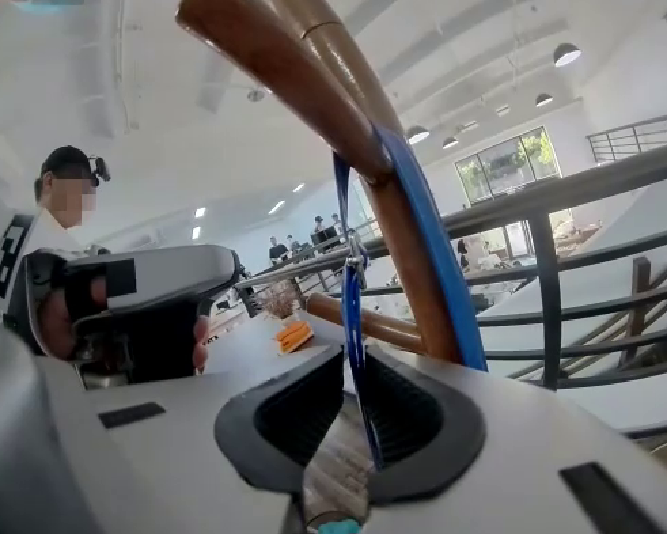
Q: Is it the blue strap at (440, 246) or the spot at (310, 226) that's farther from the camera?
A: The spot at (310, 226)
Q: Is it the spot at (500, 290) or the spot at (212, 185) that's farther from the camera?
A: The spot at (500, 290)
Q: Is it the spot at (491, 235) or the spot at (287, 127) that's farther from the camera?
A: The spot at (491, 235)
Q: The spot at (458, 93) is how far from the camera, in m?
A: Roughly 3.63 m
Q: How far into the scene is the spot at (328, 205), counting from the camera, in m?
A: Roughly 5.07 m
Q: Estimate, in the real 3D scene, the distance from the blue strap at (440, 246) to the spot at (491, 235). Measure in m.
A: Roughly 8.42 m
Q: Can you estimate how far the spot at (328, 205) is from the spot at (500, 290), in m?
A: Roughly 5.03 m
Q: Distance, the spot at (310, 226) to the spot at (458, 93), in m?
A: Roughly 5.25 m
